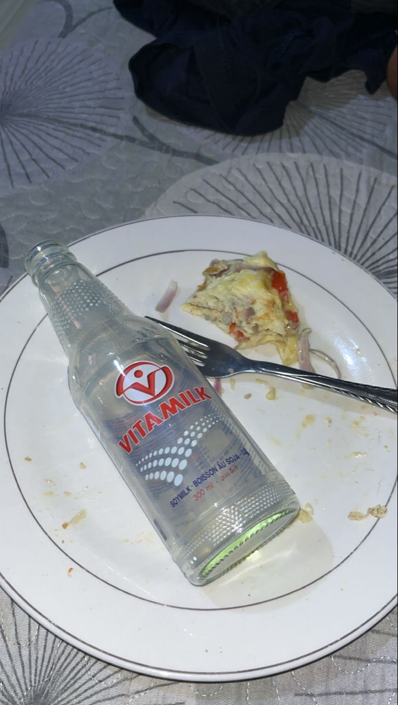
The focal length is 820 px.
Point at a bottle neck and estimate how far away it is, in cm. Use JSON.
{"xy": [71, 293], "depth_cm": 42.0}
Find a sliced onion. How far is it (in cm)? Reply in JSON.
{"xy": [305, 351], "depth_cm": 47.8}
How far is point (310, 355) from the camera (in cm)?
48.0
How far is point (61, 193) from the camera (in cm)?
51.8
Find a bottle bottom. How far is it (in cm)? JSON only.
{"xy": [235, 535], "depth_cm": 37.7}
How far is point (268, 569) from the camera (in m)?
0.41
